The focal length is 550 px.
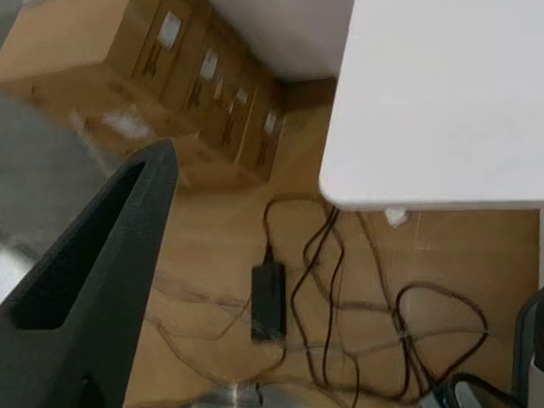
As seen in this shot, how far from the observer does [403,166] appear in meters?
0.46

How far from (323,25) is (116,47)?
1.505 feet

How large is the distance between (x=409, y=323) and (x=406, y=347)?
0.05m

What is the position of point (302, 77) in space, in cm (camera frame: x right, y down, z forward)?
(8.8, -35.4, 152.5)

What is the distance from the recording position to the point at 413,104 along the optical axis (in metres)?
0.48

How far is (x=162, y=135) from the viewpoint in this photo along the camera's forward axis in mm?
1329

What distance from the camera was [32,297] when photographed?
0.287 feet

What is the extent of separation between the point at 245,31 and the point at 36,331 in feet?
4.47

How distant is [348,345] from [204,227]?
1.886ft

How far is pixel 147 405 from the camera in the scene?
1.46 m

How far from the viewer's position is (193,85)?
126.4cm

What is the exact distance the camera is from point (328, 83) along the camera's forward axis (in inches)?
60.56

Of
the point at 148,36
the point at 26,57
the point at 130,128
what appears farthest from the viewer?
the point at 130,128

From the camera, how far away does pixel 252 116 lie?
1461 millimetres

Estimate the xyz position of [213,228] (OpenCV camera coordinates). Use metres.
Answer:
(-0.155, 0.065, 1.569)

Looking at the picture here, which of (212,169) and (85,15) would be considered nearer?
(85,15)

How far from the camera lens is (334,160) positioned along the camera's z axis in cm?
50.5

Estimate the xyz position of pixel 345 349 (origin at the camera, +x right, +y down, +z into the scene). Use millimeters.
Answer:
(166, 322, 1219)

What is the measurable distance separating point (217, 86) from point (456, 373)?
0.84 metres

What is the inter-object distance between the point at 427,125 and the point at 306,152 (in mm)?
1030

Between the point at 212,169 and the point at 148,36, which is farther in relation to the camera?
the point at 212,169

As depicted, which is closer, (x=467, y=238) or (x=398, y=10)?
(x=398, y=10)

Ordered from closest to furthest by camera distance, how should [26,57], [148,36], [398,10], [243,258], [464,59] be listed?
[464,59]
[398,10]
[148,36]
[26,57]
[243,258]
